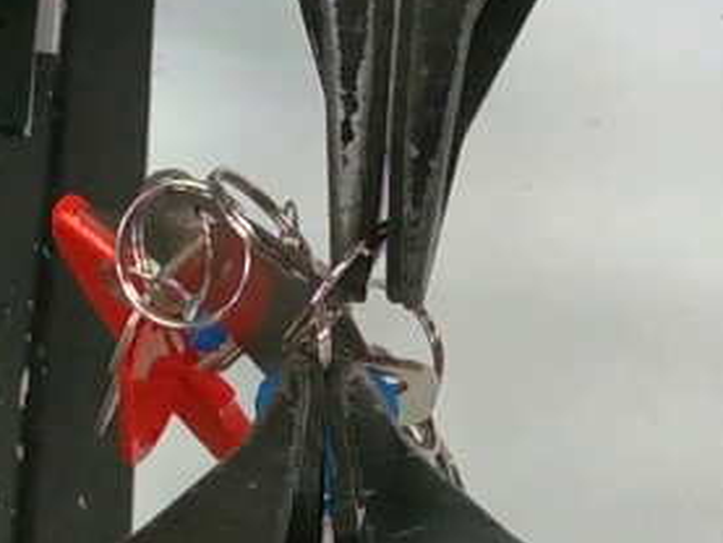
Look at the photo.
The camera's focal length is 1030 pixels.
- What's the distance to pixel (147, 129) from the camera position?
Options: 44 centimetres | 67 centimetres
- 44 centimetres
- Range to pixel (538, 353)?
Options: 44 centimetres | 25 centimetres
- 44 centimetres
- Checking: how far is pixel (3, 220) from my camera right now?
Options: 58 centimetres | 40 centimetres
- 40 centimetres
- Let me know whether pixel (131, 186) is farther from the camera than 30 centimetres.
Options: No | Yes
- Yes
- Judging from the image, how far is pixel (492, 392) from pixel (147, 129)?
Options: 5 centimetres | 2 centimetres | 9 centimetres | 19 centimetres
- 19 centimetres
- From where this photo was taken, how far away is pixel (492, 392)?
Options: 62 centimetres | 21 centimetres | 30 centimetres | 43 centimetres
- 43 centimetres
